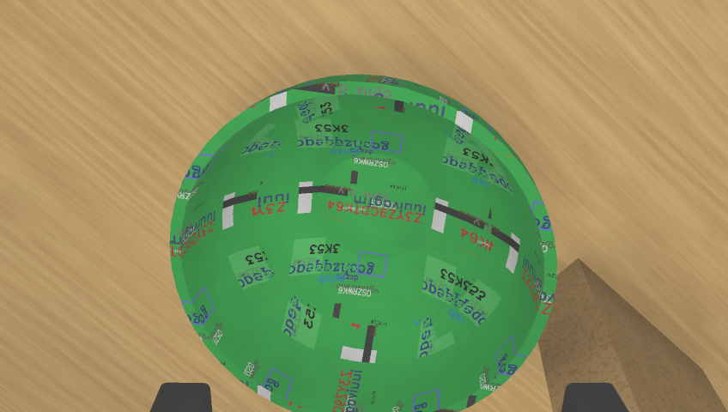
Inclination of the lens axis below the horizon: 66 deg
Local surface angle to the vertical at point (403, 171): 90 deg
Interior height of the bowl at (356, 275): 7 centimeters
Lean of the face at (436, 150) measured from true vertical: 51 deg
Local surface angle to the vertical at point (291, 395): 1 deg
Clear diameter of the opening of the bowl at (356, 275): 15 centimeters
